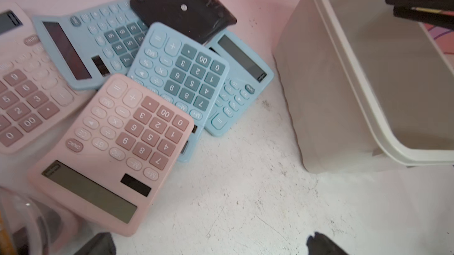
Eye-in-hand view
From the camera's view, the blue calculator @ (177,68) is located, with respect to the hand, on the left.
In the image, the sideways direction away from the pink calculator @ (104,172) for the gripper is right.
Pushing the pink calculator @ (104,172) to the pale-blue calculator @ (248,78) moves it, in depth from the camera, farther
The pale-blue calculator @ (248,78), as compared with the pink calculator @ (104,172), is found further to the right in the image.
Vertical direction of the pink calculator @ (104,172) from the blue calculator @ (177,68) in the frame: down
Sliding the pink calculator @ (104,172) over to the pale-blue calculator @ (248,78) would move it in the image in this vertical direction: up.
